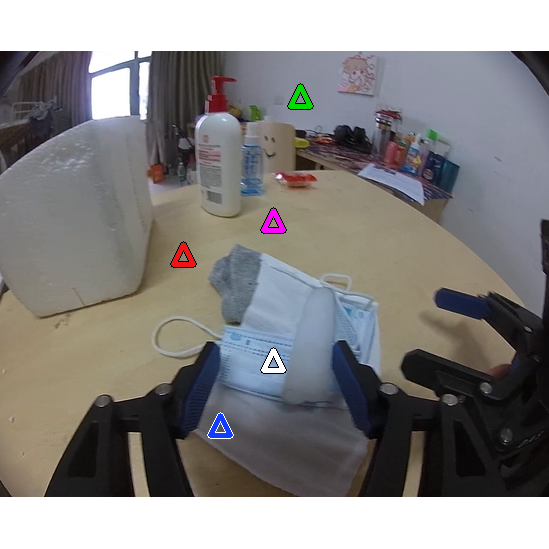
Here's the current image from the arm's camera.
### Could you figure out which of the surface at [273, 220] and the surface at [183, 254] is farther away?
the surface at [273, 220]

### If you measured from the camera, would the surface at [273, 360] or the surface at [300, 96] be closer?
the surface at [273, 360]

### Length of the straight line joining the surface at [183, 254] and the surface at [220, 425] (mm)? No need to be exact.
approx. 184 millimetres

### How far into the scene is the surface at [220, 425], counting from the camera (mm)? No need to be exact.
approx. 110 millimetres

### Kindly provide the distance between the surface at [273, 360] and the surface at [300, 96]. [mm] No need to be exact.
approx. 1893 millimetres

